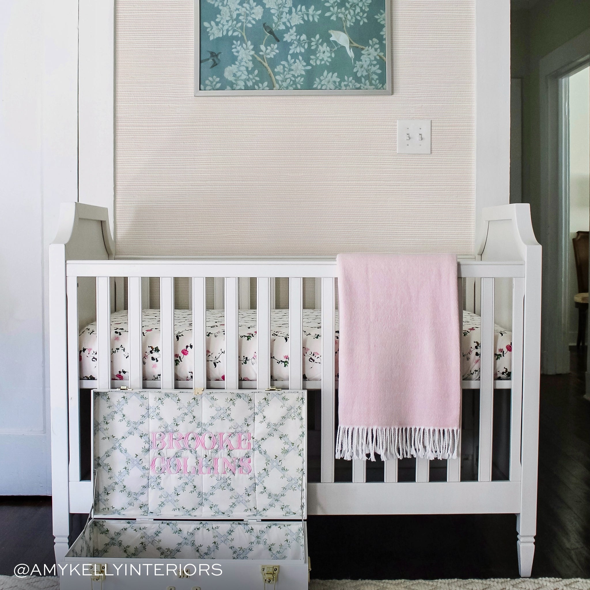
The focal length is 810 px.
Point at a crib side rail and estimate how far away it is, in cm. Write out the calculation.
Location: (296, 273)
Edge pixels: (69, 294), (518, 439)
Size in the image = sqrt((518 - 69)^2 + (439 - 294)^2) = 472 px
Physical size ≈ 136.1 cm
Distance = focal length * physical size / size in the image = 810 * 136.1 / 472 = 233.6 cm
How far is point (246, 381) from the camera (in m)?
2.358
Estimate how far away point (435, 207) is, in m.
2.884
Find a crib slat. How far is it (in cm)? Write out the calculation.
Location: (72, 376)
Edge pixels: (71, 276), (74, 480)
Size in the image = sqrt((74 - 71)^2 + (480 - 276)^2) = 204 px
Physical size ≈ 59.1 cm
Distance = focal length * physical size / size in the image = 810 * 59.1 / 204 = 234.7 cm
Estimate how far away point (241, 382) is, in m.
2.358
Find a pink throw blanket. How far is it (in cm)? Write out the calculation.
Location: (399, 357)
Edge pixels: (397, 256), (399, 458)
Size in the image = sqrt((399 - 397)^2 + (458 - 256)^2) = 202 px
Physical size ≈ 57.1 cm
Distance = focal length * physical size / size in the image = 810 * 57.1 / 202 = 229.0 cm
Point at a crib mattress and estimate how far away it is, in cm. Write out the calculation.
Location: (251, 347)
Edge pixels: (79, 344), (510, 347)
Size in the image = sqrt((510 - 79)^2 + (347 - 344)^2) = 431 px
Physical size ≈ 126.3 cm
Distance = focal length * physical size / size in the image = 810 * 126.3 / 431 = 237.4 cm
